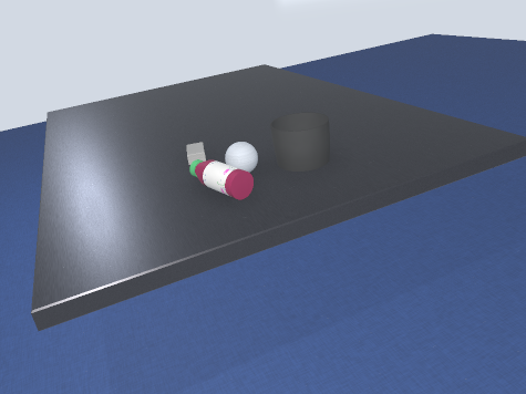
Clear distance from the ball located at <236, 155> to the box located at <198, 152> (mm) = 76
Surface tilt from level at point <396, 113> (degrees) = 0
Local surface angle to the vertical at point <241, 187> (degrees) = 0
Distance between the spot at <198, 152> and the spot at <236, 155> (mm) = 130
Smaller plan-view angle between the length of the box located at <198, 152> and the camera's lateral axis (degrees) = 80
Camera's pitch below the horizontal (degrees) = 27
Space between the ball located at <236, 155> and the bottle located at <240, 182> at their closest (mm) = 12
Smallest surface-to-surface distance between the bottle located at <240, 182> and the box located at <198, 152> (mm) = 68
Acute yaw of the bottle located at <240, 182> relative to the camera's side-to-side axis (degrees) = 48
